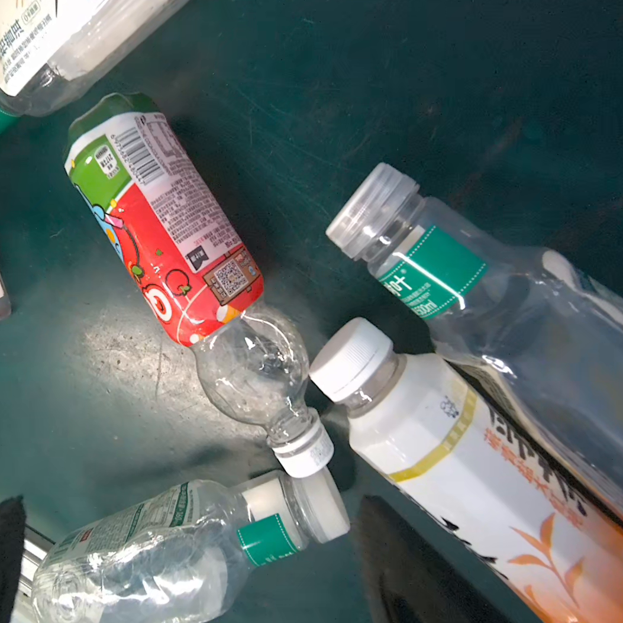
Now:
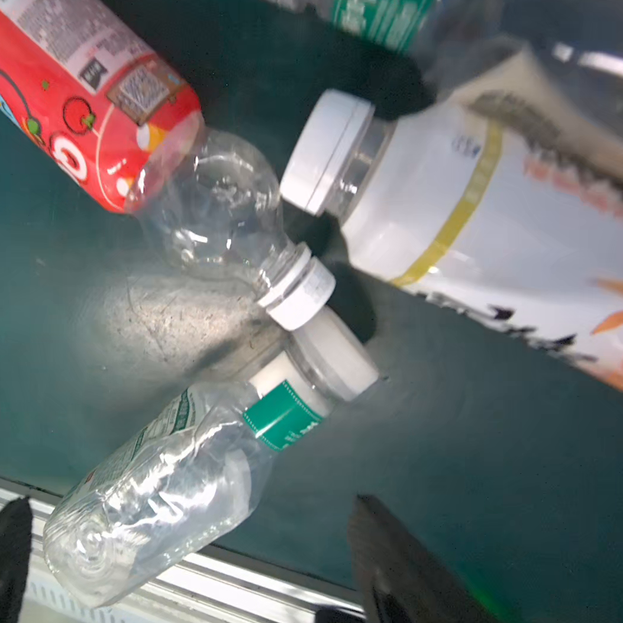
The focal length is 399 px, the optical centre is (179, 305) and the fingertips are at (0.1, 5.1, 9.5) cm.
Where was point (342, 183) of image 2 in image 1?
[361, 392]
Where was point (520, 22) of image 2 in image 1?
[503, 346]
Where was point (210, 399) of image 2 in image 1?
[207, 501]
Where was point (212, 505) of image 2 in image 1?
[195, 600]
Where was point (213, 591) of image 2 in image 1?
out of view
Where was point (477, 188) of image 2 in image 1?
[451, 441]
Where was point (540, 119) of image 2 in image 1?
[501, 393]
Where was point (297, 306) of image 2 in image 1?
[302, 463]
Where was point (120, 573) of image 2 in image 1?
out of view
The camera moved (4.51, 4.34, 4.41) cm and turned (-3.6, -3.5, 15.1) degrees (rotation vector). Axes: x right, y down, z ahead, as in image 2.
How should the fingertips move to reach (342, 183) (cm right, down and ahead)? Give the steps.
Same point in image 1: (361, 392)
Lens distortion: small, but non-square pixels can throw off triangulation
Estimated depth ~ 14.4 cm
Right of the camera ~ 5.9 cm
Down from the camera ~ -4.1 cm
From the fingertips = (right, down, depth) - fingertips = (5.9, -4.1, 14.4) - (0.1, 5.1, 9.5) = (5.8, -9.2, 4.9) cm
If I closed now, would that point be between the fingertips? no
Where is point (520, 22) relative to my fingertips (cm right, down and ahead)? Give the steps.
Same point in image 1: (503, 346)
Lens distortion: small, but non-square pixels can throw off triangulation
Estimated depth ~ 11.1 cm
Right of the camera ~ 9.6 cm
Down from the camera ~ -7.4 cm
From the fingertips = (right, down, depth) - fingertips = (9.6, -7.4, 11.1) - (0.1, 5.1, 9.5) = (9.5, -12.5, 1.6) cm
If I closed now, would that point be between the fingertips? no
